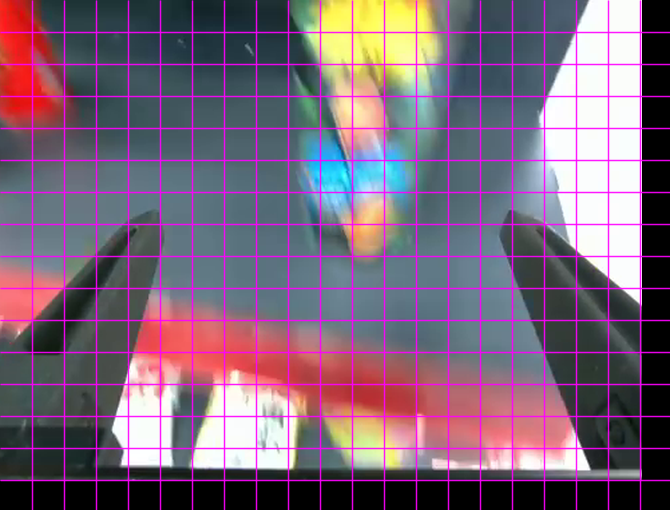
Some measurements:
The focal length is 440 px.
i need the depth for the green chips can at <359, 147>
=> The depth is 9.3 in.
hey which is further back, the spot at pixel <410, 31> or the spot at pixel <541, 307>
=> The farther one is the spot at pixel <410, 31>.
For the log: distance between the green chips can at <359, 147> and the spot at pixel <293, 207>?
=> About 4.1 in, straight-line.
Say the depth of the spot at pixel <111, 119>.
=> Its depth is about 15.7 in.
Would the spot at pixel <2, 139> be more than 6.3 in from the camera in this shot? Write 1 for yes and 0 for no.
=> 1
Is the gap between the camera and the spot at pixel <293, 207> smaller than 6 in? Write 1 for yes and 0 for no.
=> 0
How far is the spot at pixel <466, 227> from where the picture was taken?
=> Maybe 12.7 in.
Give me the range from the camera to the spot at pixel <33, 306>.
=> Approximately 10.9 in.
